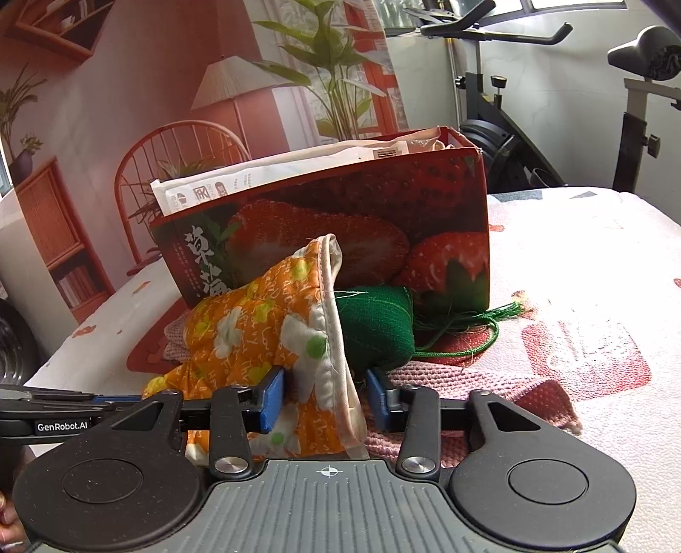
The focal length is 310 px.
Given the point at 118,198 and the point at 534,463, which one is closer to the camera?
the point at 534,463

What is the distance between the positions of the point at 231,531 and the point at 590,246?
40.7cm

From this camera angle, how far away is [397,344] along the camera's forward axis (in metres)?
0.174

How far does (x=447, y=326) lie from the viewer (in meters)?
0.237

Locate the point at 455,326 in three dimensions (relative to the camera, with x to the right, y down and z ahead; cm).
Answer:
(10.4, 2.3, 23.8)

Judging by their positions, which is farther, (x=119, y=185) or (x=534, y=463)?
(x=119, y=185)

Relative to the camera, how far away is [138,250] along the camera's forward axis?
84.9 centimetres

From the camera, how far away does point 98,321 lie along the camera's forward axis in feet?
1.568

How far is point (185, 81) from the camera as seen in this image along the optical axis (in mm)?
674

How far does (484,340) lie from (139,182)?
927 mm

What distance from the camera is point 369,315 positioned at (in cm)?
17.8

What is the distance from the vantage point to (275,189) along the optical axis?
0.233 meters

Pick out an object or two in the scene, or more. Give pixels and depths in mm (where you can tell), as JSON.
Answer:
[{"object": "exercise bike", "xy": [639, 85]}, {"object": "green knitted pouch", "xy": [375, 328], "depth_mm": 175}]

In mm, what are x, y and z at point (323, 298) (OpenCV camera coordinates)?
(0, 0, 136)

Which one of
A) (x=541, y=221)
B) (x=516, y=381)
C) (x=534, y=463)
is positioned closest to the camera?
(x=534, y=463)

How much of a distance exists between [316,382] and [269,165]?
0.189m

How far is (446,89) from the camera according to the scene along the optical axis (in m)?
1.161

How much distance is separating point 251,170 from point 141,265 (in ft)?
2.643
